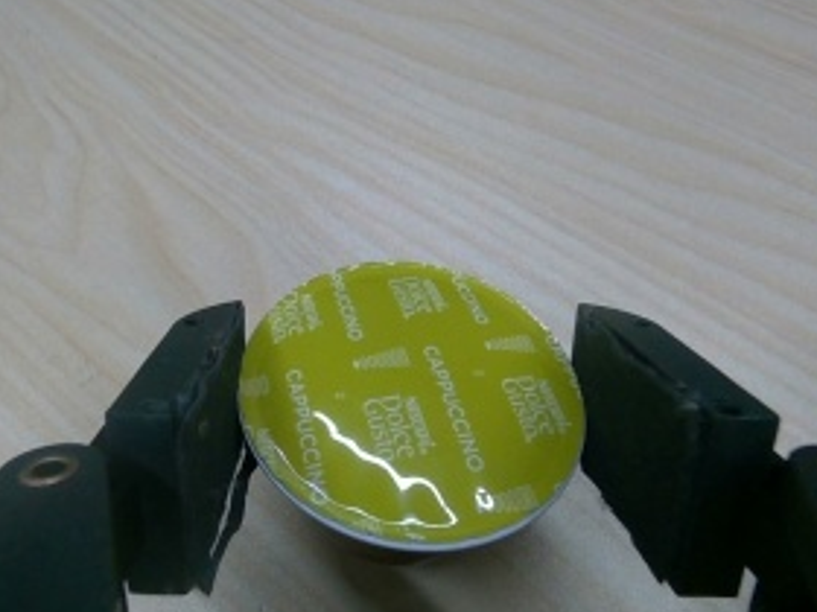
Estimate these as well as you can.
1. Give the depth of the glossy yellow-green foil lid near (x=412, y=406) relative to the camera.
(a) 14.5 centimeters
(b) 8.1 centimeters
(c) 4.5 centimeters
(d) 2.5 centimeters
b
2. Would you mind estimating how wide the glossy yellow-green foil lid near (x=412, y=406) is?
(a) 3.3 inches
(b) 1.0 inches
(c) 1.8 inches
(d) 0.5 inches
c
